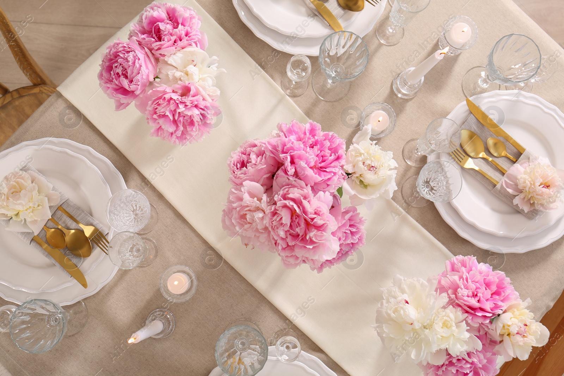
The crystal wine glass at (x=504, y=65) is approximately 7.9 cm in width.
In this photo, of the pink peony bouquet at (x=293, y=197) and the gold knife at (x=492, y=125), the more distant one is the gold knife.
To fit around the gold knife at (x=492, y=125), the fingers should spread 1.6 cm.
